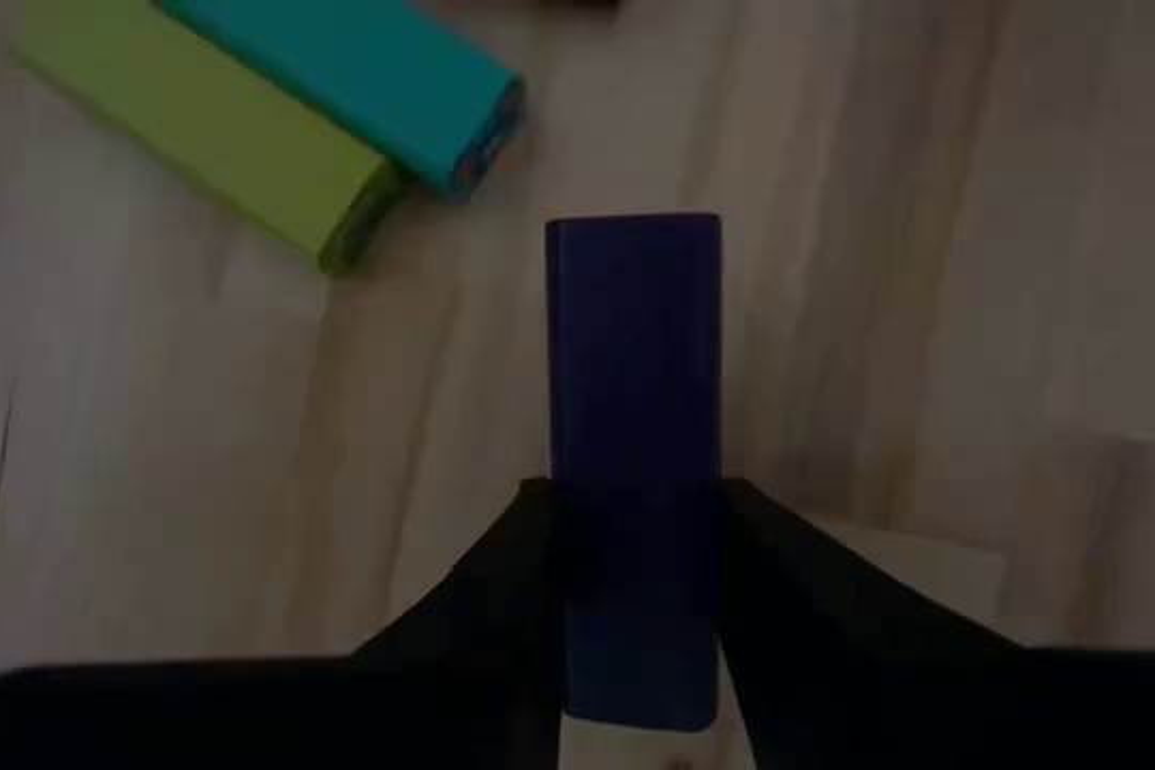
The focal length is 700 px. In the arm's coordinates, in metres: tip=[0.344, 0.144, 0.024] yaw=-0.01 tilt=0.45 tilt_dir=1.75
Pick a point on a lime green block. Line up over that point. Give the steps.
Lime green block: pixel (227, 129)
Where the gripper would land: (641, 512)
Error right in the picture ≈ -0.075 m
Error up in the picture ≈ 0.069 m
Picture right, in the arm's axes = (cos(yaw), sin(yaw)) = (cos(-0.01), sin(-0.01)) = (1.000, -0.010)
Picture up, in the arm's axes = (-sin(yaw), cos(yaw)) = (0.010, 1.000)
Move = error right × picture right + error up × picture up = -0.075 × (1.000, -0.010) + 0.069 × (0.010, 1.000) = (-0.074, 0.070) m
Goal = tip + move = (0.344, 0.144) + (-0.074, 0.070) = (0.270, 0.214) m
Distance to move = √((-0.074)² + 0.070²) = 0.102 m
Lined up before the move (within 0.02 m)? 0.102 ≥ 0.02, so no
